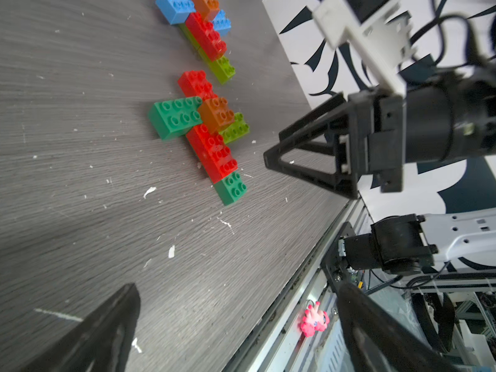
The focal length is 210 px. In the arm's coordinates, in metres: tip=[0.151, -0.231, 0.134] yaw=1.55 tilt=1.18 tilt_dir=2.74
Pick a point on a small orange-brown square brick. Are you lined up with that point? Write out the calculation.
Small orange-brown square brick: pixel (217, 117)
Spot straight below the gripper: (137, 306)
Offset right in the image: about 0.027 m
Offset up in the image: about 0.181 m
Image right, in the arm's axes = (cos(yaw), sin(yaw)) = (cos(1.55), sin(1.55)) = (0.021, 1.000)
Image up, in the arm's axes = (-sin(yaw), cos(yaw)) = (-1.000, 0.021)
Move = offset right * image right + offset up * image up = 0.027 * (0.021, 1.000) + 0.181 * (-1.000, 0.021) = (-0.180, 0.031) m
New position = tip + move = (0.151, -0.231) + (-0.180, 0.031) = (-0.029, -0.200) m
Distance to move = sqrt((-0.180)^2 + 0.031^2) = 0.183 m
Lined up (within 0.02 m)? 0.183 >= 0.02, so no
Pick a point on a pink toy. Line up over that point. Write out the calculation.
Pink toy: pixel (314, 322)
Spot straight below the gripper: (137, 306)
Offset right in the image: about 0.248 m
Offset up in the image: about -0.012 m
Image right, in the arm's axes = (cos(yaw), sin(yaw)) = (cos(1.55), sin(1.55)) = (0.021, 1.000)
Image up, in the arm's axes = (-sin(yaw), cos(yaw)) = (-1.000, 0.021)
Move = offset right * image right + offset up * image up = 0.248 * (0.021, 1.000) + (-0.012) * (-1.000, 0.021) = (0.017, 0.248) m
New position = tip + move = (0.151, -0.231) + (0.017, 0.248) = (0.168, 0.017) m
Distance to move = sqrt(0.017^2 + 0.248^2) = 0.249 m
Lined up before moving (within 0.02 m)? 0.249 >= 0.02, so no
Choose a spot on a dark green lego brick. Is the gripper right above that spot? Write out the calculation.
Dark green lego brick: pixel (174, 117)
Spot straight below the gripper: (137, 306)
Offset right in the image: about -0.014 m (measured in the arm's xy plane; from this camera angle, the point appears right of the landing spot)
Offset up in the image: about 0.167 m
Image right, in the arm's axes = (cos(yaw), sin(yaw)) = (cos(1.55), sin(1.55)) = (0.021, 1.000)
Image up, in the arm's axes = (-sin(yaw), cos(yaw)) = (-1.000, 0.021)
Move = offset right * image right + offset up * image up = -0.014 * (0.021, 1.000) + 0.167 * (-1.000, 0.021) = (-0.167, -0.010) m
New position = tip + move = (0.151, -0.231) + (-0.167, -0.010) = (-0.016, -0.241) m
Distance to move = sqrt((-0.167)^2 + (-0.010)^2) = 0.167 m
Lined up (within 0.02 m)? 0.167 >= 0.02, so no
